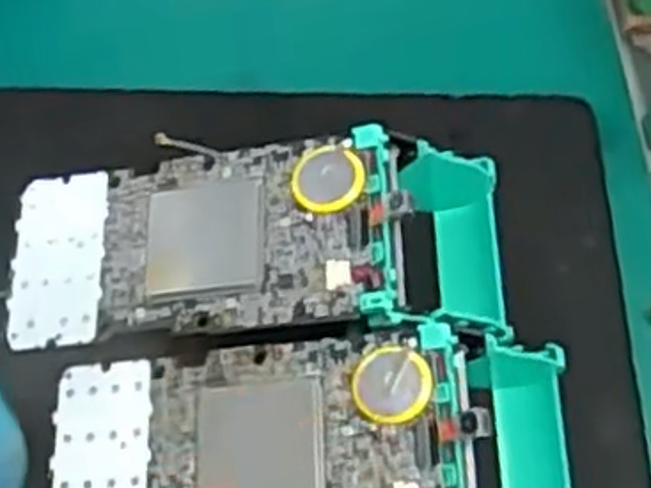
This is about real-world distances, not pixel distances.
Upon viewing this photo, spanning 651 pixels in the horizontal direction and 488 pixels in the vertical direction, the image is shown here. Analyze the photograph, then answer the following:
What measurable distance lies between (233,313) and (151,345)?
0.031 metres

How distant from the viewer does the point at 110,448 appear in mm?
365

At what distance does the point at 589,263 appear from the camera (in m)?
0.416

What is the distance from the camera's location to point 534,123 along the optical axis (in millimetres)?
438

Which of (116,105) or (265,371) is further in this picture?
(116,105)

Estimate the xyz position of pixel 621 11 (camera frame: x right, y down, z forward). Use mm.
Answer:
(124, -97, 472)

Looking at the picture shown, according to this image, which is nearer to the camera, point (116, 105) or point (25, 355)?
point (25, 355)

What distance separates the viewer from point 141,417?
1.202 feet

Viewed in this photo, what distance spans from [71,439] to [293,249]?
0.321ft

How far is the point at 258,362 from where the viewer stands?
1.191ft

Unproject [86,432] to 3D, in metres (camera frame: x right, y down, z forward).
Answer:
(-0.080, 0.063, 0.368)

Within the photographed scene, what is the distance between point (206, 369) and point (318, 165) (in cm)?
7.9

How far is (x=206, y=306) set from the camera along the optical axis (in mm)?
366

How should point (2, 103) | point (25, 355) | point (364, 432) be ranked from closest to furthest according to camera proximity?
1. point (364, 432)
2. point (25, 355)
3. point (2, 103)

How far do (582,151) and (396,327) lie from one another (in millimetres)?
126

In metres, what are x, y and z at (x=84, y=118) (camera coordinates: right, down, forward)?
(-0.093, -0.049, 0.425)

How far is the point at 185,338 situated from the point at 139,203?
54 mm

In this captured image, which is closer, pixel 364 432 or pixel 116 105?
pixel 364 432

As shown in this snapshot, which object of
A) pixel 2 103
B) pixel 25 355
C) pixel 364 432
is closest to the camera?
pixel 364 432

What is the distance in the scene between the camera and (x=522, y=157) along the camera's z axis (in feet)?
1.410

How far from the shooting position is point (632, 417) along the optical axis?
0.397 metres

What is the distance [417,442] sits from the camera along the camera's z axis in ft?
1.114
